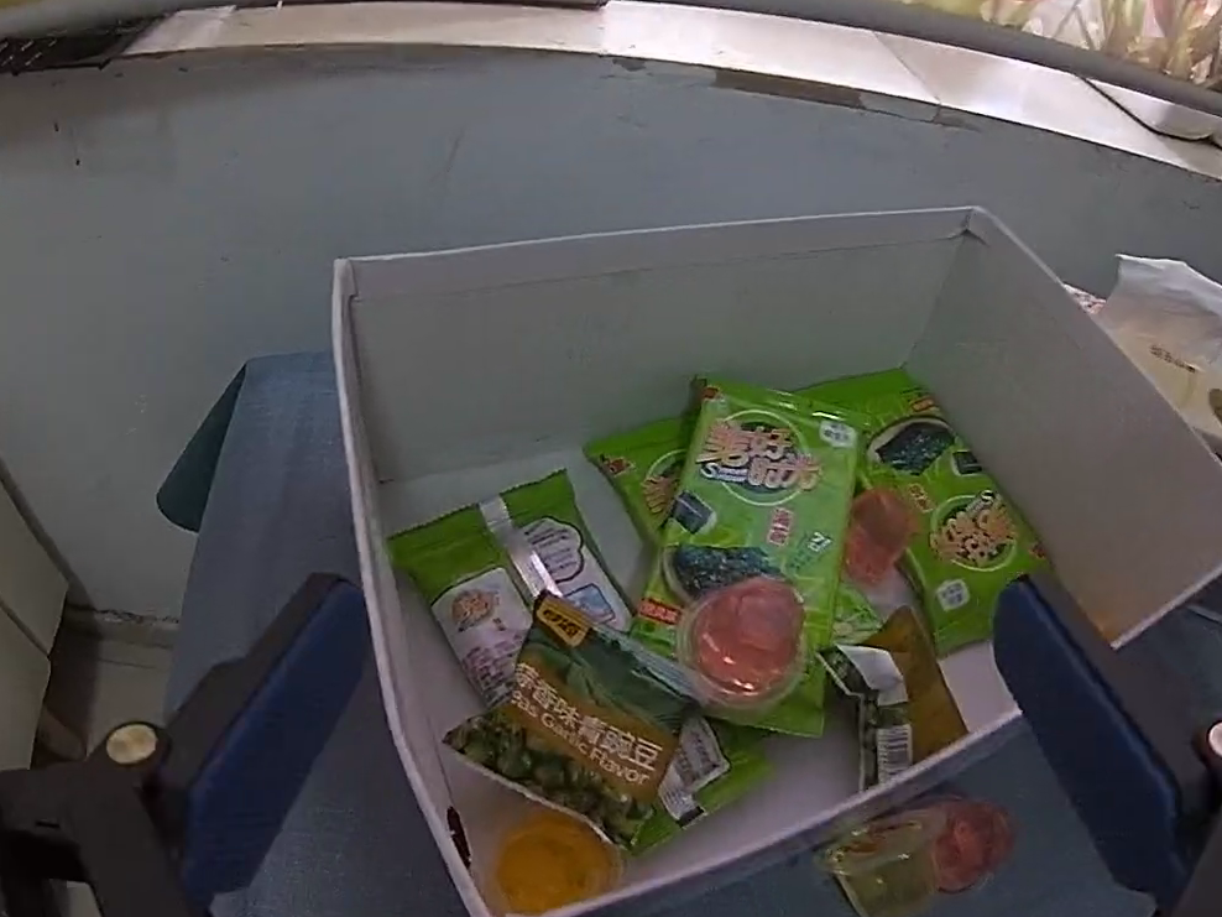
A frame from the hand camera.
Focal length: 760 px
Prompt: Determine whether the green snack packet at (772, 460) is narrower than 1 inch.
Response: no

